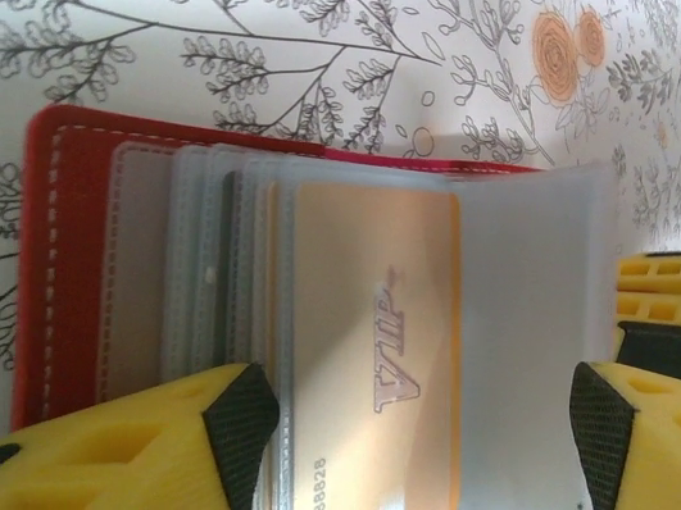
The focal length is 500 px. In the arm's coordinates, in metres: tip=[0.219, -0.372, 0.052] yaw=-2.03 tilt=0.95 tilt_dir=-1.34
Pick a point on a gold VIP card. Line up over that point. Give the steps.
Gold VIP card: pixel (375, 440)
Spot straight below the gripper: (360, 372)
Offset right in the picture ≈ 0.005 m
Offset up in the picture ≈ -0.015 m
Picture right, in the arm's axes = (cos(yaw), sin(yaw)) = (cos(-2.03), sin(-2.03)) = (-0.443, -0.896)
Picture up, in the arm's axes = (-sin(yaw), cos(yaw)) = (0.896, -0.443)
Move = offset right × picture right + offset up × picture up = 0.005 × (-0.443, -0.896) + (-0.015) × (0.896, -0.443) = (-0.016, 0.002) m
Target = tip + move = (0.219, -0.372) + (-0.016, 0.002) = (0.203, -0.370) m
Length of the move = √((-0.016)² + 0.002²) = 0.016 m
Lined up before the move (within 0.02 m)? 0.016 < 0.02, so yes
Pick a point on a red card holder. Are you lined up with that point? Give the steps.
Red card holder: pixel (73, 141)
Spot straight below the gripper: (360, 372)
Offset right in the picture ≈ -0.050 m
Offset up in the picture ≈ 0.044 m
Picture right, in the arm's axes = (cos(yaw), sin(yaw)) = (cos(-2.03), sin(-2.03)) = (-0.443, -0.896)
Picture up, in the arm's axes = (-sin(yaw), cos(yaw)) = (0.896, -0.443)
Move = offset right × picture right + offset up × picture up = -0.050 × (-0.443, -0.896) + 0.044 × (0.896, -0.443) = (0.062, 0.025) m
Target = tip + move = (0.219, -0.372) + (0.062, 0.025) = (0.281, -0.347) m
Length of the move = √(0.062² + 0.025²) = 0.067 m
Lined up (within 0.02 m)? 0.067 ≥ 0.02, so no
